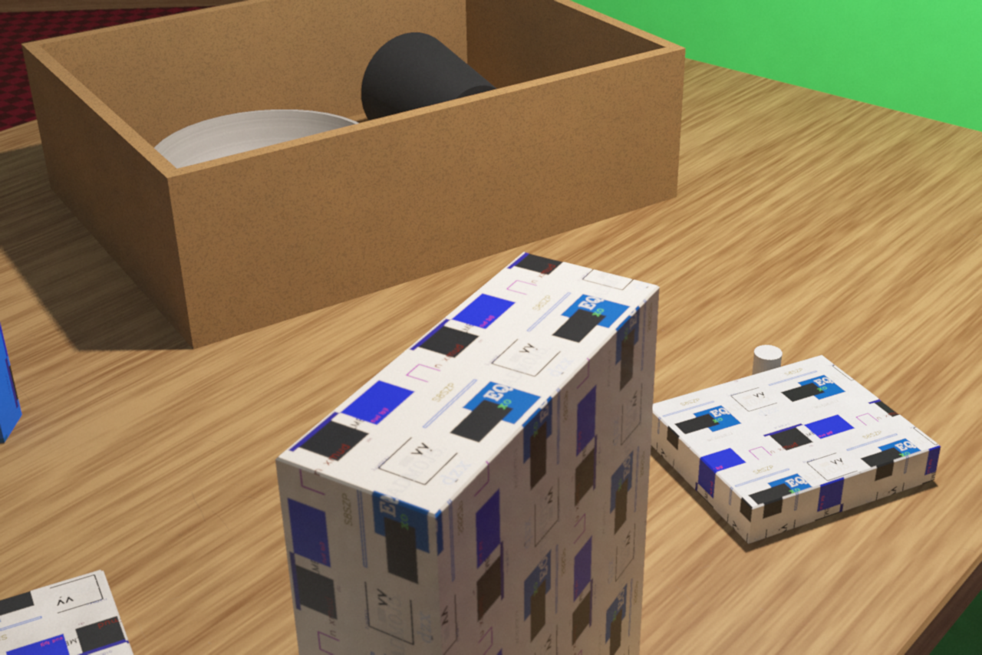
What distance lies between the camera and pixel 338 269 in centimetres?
89.4

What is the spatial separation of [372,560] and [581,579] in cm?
12.5

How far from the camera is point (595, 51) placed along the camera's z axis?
106.0 cm

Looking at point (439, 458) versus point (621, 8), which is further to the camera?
point (621, 8)

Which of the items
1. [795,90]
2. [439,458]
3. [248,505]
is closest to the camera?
[439,458]

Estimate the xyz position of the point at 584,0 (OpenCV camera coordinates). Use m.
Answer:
(0.096, -0.336, 1.372)

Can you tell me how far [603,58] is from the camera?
3.457ft

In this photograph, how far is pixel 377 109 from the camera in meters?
1.093

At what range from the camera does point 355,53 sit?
1.165m

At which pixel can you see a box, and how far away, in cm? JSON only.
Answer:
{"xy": [790, 447], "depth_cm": 71.6}

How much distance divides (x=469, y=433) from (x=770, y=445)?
327mm

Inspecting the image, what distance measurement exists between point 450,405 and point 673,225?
0.583m

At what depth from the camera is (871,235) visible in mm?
981

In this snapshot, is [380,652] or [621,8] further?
[621,8]

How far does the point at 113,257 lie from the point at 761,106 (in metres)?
0.586

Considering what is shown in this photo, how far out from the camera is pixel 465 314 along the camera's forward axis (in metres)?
0.498

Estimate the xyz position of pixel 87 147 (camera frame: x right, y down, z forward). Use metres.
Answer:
(-0.282, -0.126, 0.936)

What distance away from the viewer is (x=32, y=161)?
44.22 inches
